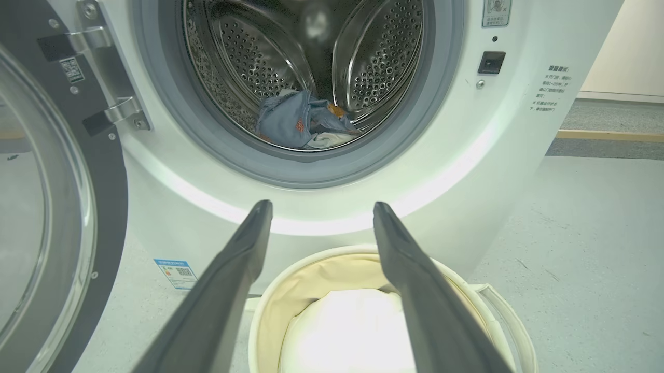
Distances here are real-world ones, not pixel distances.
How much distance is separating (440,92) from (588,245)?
759 mm

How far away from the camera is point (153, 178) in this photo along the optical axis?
1.171ft

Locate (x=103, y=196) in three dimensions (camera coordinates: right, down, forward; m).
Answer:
(-0.253, 0.019, 0.277)

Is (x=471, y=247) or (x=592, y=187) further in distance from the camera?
(x=592, y=187)

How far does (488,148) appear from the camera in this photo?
302 millimetres

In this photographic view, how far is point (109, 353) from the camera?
49.6cm

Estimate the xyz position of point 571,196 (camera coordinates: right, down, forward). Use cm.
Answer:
(81.3, 5.5, 83.2)

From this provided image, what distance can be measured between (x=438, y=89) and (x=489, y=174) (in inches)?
5.32

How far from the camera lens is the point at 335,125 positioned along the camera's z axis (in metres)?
0.463

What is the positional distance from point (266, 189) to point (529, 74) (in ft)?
1.145

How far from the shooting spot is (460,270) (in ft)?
1.534

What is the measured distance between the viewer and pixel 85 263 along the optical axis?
19.5cm

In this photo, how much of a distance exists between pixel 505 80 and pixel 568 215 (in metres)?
0.775

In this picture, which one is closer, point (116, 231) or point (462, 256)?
point (116, 231)

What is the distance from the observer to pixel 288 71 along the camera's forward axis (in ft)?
2.087

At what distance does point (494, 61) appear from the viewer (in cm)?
25.5

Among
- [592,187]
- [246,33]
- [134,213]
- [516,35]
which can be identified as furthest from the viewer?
[592,187]

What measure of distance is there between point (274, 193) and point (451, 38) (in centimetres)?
29.7

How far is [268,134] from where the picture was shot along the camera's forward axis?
17.31 inches

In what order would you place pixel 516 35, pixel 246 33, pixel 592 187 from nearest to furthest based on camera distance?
pixel 516 35, pixel 246 33, pixel 592 187

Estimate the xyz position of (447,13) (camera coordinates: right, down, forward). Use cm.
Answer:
(10.7, -15.2, 22.9)

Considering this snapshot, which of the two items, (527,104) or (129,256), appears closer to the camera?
(527,104)

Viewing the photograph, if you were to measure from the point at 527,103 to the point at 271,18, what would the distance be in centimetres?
52.8
